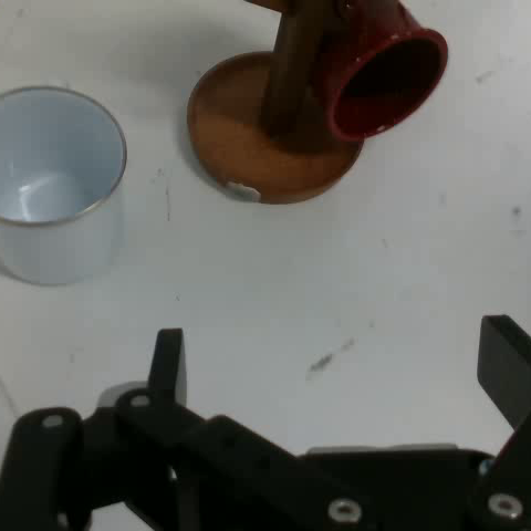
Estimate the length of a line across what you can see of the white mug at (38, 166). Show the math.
Actual span ≈ 13.7 cm
Endpoints: (38, 86), (38, 283)
Span in the image = 283 - 86 = 197 px
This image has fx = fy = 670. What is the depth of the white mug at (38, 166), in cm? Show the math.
Depth = focal length × actual span / span in the image = 670 × 13.7 / 197 = 46.6 cm
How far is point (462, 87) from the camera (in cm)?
63.5
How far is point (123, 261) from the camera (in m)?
0.508
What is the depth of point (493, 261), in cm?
54.7
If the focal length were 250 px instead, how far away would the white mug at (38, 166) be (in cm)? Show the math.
Depth = focal length × actual span / span in the image = 250 × 13.7 / 197 = 17.4 cm
